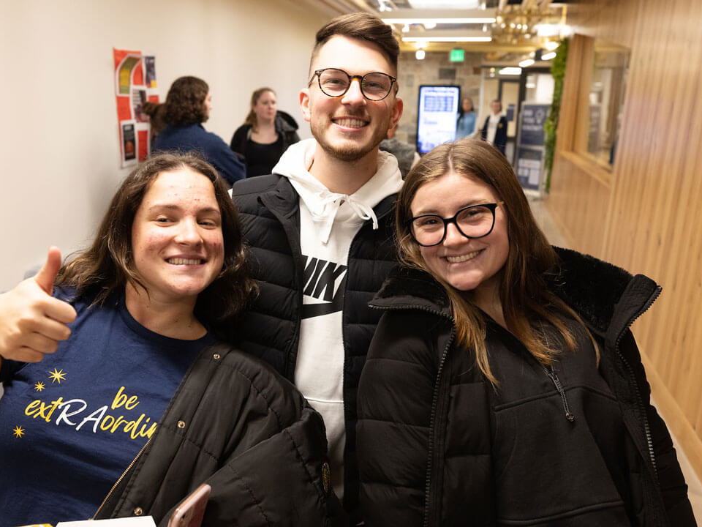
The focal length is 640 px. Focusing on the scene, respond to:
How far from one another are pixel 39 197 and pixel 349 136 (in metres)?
2.63

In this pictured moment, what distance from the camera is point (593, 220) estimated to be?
6558 mm

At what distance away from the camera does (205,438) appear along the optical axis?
50.6 inches

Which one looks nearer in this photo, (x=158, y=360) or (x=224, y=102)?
(x=158, y=360)

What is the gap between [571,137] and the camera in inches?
375

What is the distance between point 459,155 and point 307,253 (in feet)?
1.57

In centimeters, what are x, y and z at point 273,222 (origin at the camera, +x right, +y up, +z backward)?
(-21, 11, -170)

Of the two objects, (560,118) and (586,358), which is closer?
(586,358)

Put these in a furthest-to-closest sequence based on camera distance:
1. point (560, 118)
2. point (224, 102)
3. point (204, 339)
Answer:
1. point (560, 118)
2. point (224, 102)
3. point (204, 339)

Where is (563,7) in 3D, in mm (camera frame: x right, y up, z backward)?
(3241, 3908, -9901)

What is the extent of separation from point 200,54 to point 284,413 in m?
5.35

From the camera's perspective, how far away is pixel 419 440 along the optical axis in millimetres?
1307

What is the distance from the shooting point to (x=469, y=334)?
1361 mm

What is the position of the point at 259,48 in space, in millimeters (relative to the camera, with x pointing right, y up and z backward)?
(-1167, 2722, -8062)

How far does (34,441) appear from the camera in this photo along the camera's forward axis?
1252mm

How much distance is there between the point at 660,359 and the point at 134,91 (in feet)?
13.0

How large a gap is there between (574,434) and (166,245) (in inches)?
37.0

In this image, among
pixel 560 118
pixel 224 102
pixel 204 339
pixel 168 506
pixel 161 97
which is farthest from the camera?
pixel 560 118

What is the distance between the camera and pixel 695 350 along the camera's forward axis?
3154mm

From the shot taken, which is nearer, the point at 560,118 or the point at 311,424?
the point at 311,424

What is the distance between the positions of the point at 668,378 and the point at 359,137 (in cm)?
274

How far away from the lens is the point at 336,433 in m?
1.61

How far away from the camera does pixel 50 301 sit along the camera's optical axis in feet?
3.38
